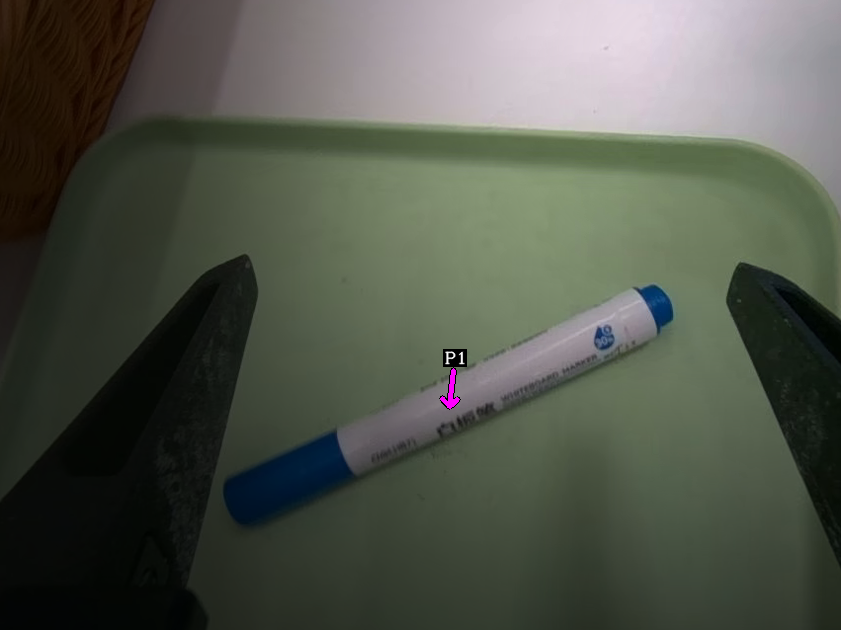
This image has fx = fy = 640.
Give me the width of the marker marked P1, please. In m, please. 0.016 metres
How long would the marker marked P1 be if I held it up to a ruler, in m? 0.144 metres
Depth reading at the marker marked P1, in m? 0.187 metres
